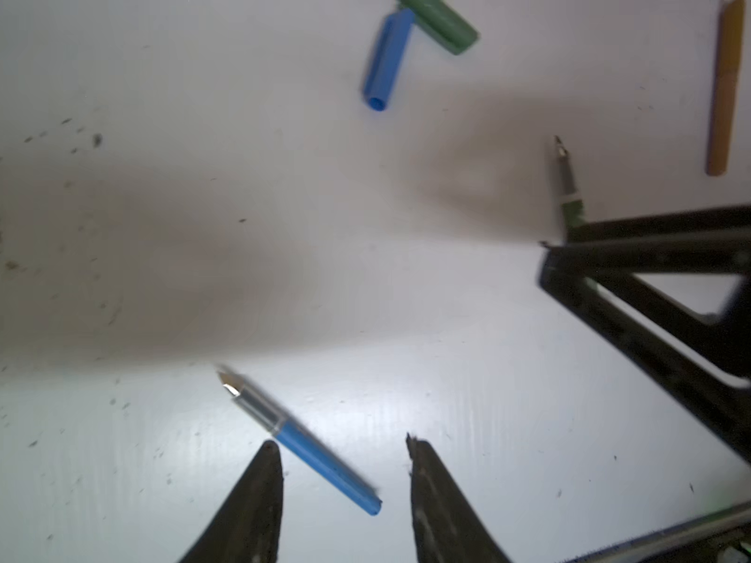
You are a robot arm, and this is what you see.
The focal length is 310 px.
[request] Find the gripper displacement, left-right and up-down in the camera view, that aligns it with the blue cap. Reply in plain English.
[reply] Roughly 3.2 cm to the right and 13.1 cm up.
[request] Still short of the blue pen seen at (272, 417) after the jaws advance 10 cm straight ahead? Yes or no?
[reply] no
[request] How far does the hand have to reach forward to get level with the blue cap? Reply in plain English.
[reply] Roughly 17.0 cm.
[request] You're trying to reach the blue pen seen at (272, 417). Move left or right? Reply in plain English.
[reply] For the blue pen seen at (272, 417), it's left.
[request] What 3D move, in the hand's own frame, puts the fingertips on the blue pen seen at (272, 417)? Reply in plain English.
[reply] Measured from the fingertips in the gripper's frame, the blue pen seen at (272, 417) lies 4.2 cm to the left, 5.9 cm down and 6.8 cm forward.
